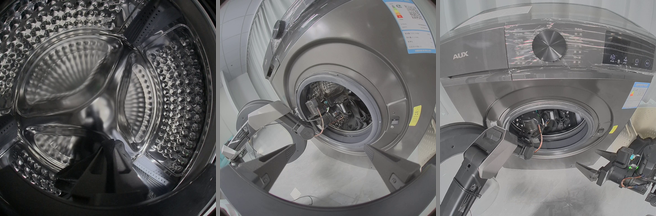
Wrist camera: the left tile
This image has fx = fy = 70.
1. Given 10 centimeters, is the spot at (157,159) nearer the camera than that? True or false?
false
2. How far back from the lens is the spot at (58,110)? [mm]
Its depth is about 152 millimeters.
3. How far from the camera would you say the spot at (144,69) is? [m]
Looks like 0.240 meters.
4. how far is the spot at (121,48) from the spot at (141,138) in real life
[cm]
About 33.8 centimeters apart.
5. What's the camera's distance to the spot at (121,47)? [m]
0.188 meters or so.
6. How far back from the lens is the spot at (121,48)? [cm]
18.9 centimeters, roughly.
